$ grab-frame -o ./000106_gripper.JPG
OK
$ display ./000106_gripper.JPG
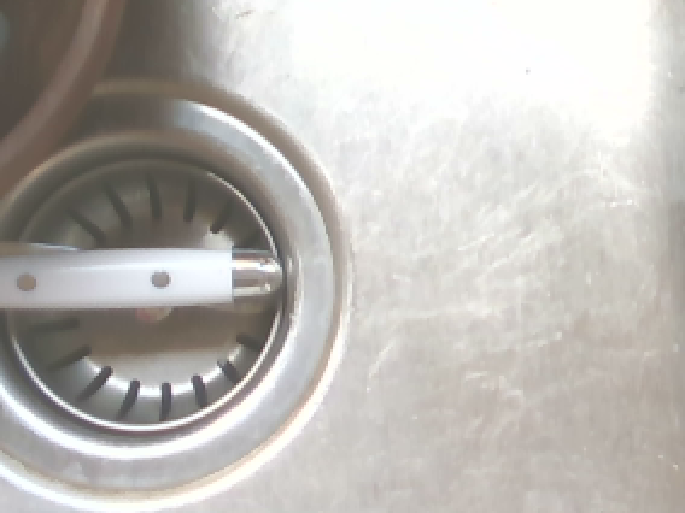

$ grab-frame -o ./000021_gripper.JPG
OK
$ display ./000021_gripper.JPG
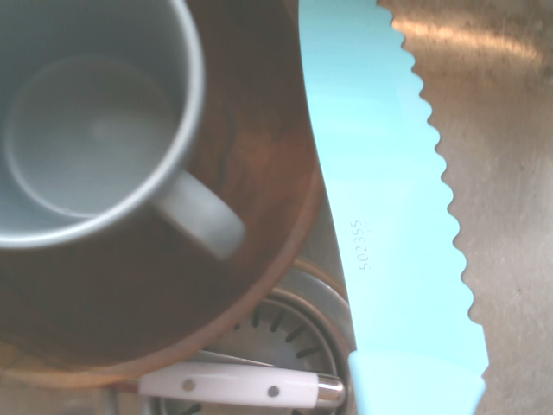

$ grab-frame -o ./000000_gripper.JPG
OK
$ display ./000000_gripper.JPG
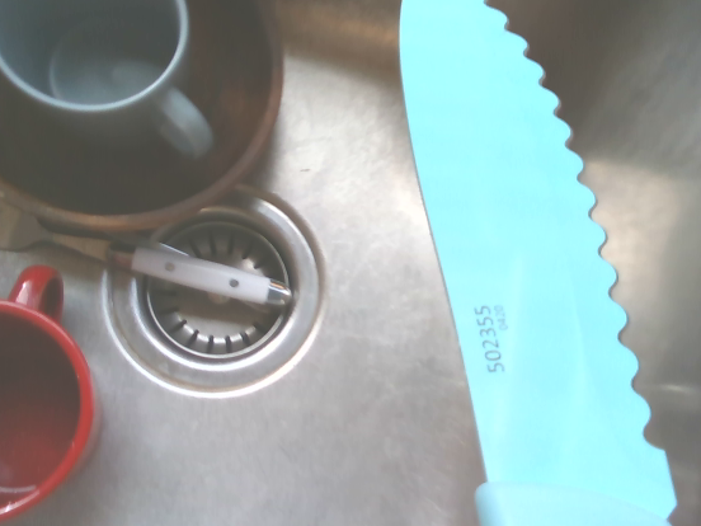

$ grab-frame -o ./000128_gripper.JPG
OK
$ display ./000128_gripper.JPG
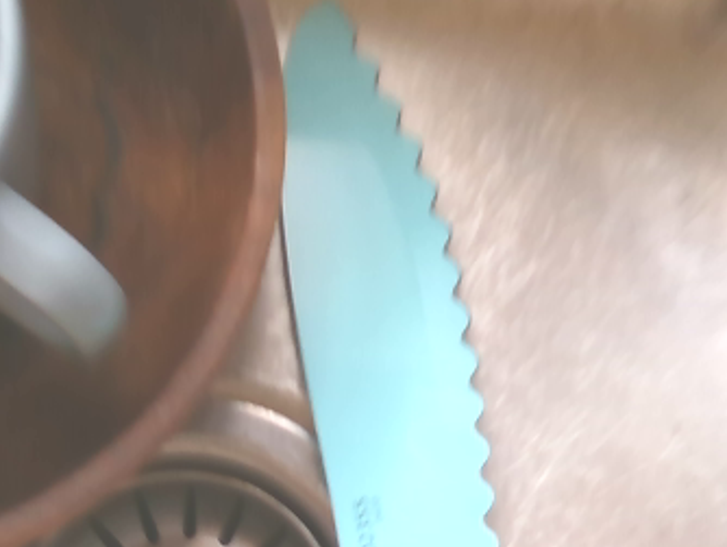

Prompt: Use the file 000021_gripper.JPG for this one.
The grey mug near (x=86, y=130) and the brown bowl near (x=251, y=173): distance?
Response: About 6.8 cm.

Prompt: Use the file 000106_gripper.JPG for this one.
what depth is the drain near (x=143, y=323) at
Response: About 42.3 cm.

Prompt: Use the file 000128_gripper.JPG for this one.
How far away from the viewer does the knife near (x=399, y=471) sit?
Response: About 29.8 cm.

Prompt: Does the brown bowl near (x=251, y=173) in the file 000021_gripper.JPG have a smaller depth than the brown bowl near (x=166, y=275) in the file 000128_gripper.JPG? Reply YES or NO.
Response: YES.

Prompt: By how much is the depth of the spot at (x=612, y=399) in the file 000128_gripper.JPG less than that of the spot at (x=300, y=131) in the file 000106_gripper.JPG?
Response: 10.9 cm.

